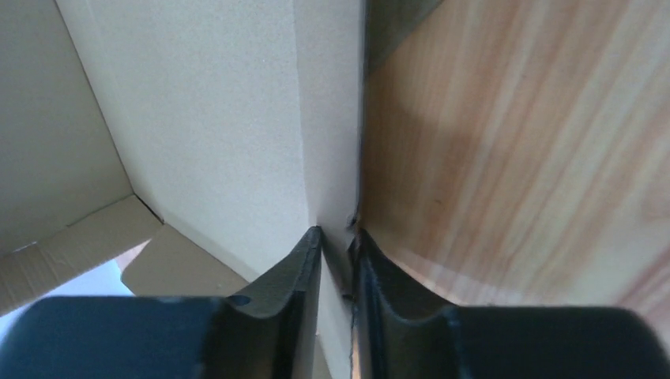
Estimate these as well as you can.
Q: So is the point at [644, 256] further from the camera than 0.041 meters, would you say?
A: Yes.
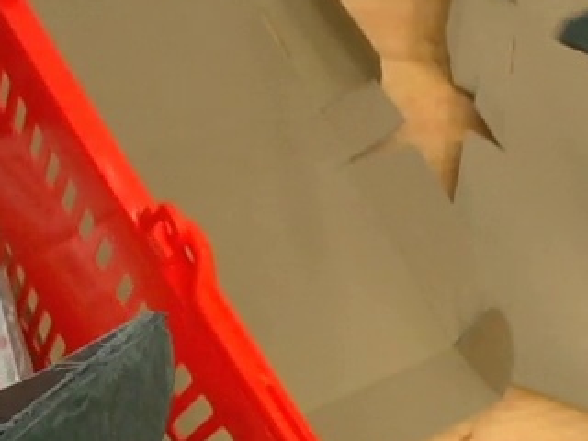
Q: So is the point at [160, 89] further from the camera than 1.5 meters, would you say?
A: No.
